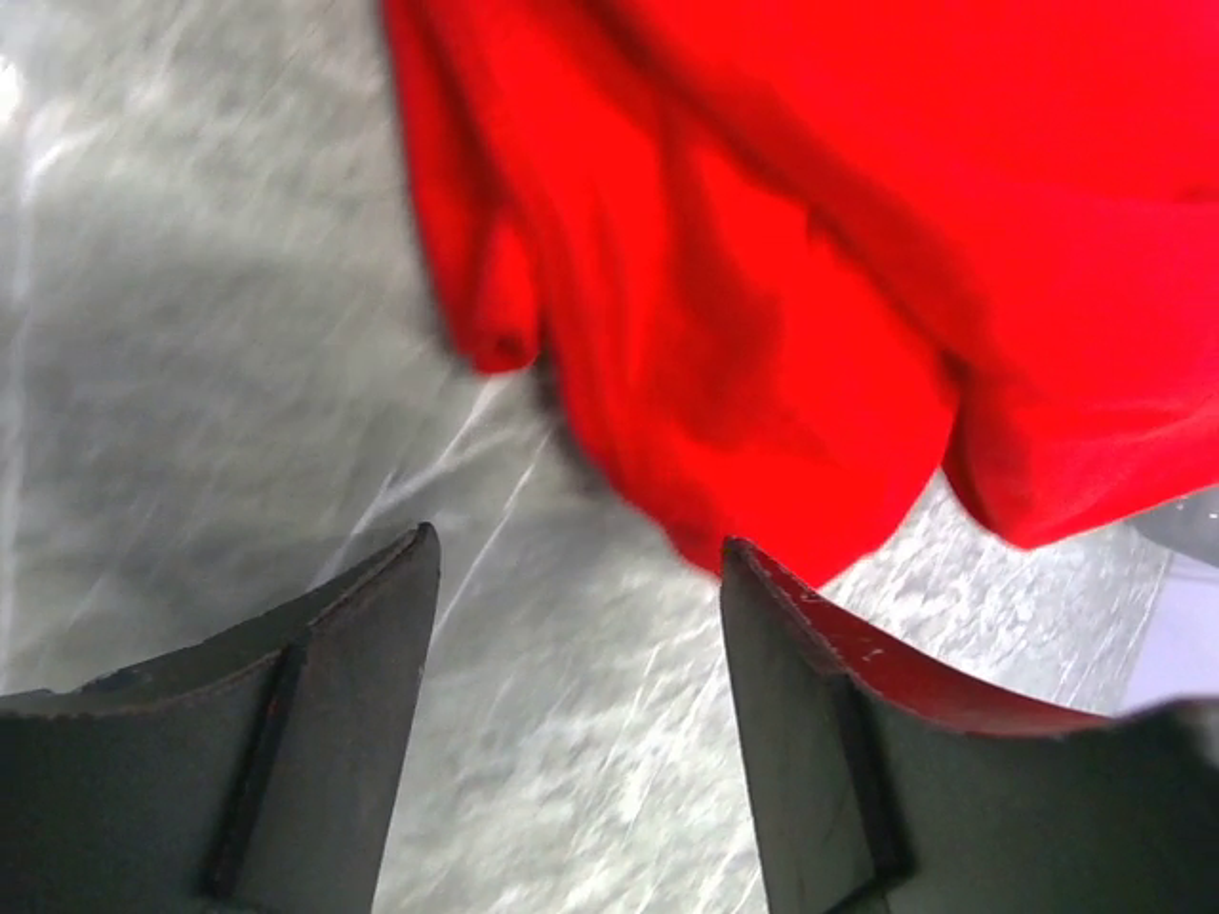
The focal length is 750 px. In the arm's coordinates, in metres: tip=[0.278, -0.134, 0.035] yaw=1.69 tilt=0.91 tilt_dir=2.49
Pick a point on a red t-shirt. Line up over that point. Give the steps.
Red t-shirt: at (762, 286)
Where the gripper would land: (507, 518)
Error right in the image: about 0.020 m
Error up in the image: about 0.052 m
Image right, in the arm's axes = (cos(yaw), sin(yaw)) = (cos(1.69), sin(1.69)) = (-0.119, 0.993)
Image up, in the arm's axes = (-sin(yaw), cos(yaw)) = (-0.993, -0.119)
Move = error right * image right + error up * image up = 0.020 * (-0.119, 0.993) + 0.052 * (-0.993, -0.119) = (-0.054, 0.014) m
New position = tip + move = (0.278, -0.134) + (-0.054, 0.014) = (0.224, -0.120) m
Length of the move = sqrt((-0.054)^2 + 0.014^2) = 0.056 m
Already lined up (within 0.02 m)? 0.056 >= 0.02, so no
